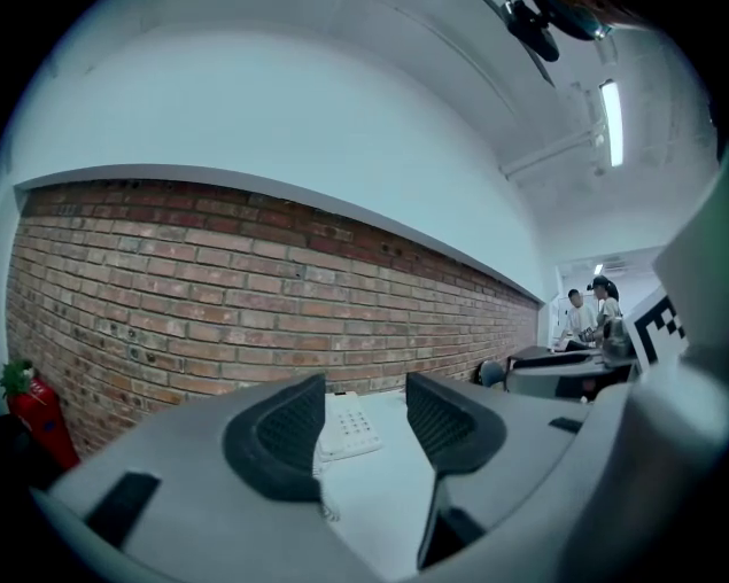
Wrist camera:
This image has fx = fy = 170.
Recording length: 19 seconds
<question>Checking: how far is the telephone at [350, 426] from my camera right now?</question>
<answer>36.9 cm</answer>
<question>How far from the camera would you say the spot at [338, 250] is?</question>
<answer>63.0 cm</answer>
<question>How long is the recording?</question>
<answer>The recording is 19 seconds long.</answer>
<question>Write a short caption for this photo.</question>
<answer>Gripper view beside a brick wall</answer>
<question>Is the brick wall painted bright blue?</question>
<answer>No, the bricks are reddish-brown and tan.</answer>
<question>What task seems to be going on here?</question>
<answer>The open gripper seems to be approaching a white device with buttons on a white table, perhaps to handle it.</answer>
